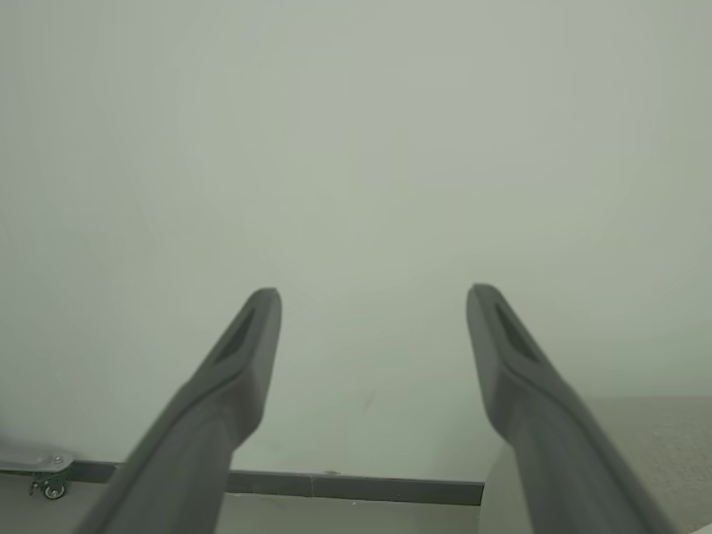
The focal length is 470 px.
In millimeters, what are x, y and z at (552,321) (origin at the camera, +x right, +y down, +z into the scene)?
(280, 79, 677)

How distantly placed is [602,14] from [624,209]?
0.762 ft

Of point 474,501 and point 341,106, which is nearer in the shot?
point 341,106

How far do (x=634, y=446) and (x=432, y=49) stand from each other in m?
0.477

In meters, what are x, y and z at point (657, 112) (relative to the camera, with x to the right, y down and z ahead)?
(0.358, -0.184, 0.571)

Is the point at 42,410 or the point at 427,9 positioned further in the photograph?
the point at 42,410

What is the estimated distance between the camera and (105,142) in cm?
68.0

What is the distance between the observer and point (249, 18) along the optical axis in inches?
23.69

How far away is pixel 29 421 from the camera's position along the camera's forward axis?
0.861m

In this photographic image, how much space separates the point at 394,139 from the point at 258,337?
564 millimetres

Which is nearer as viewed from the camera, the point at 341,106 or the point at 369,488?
the point at 341,106

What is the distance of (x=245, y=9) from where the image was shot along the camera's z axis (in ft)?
1.964

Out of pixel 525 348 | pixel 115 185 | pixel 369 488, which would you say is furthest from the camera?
pixel 369 488

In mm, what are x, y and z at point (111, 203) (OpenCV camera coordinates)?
(-369, -95, 709)

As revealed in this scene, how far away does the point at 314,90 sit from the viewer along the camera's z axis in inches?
24.37

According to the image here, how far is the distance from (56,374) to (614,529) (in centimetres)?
96.2

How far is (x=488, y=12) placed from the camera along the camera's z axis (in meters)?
0.561

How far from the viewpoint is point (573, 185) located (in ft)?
2.008

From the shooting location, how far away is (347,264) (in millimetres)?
689

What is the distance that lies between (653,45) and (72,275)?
86.8 centimetres

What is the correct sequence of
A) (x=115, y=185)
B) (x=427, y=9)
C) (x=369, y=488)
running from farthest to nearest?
(x=369, y=488) > (x=115, y=185) > (x=427, y=9)

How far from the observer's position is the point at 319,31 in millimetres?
595
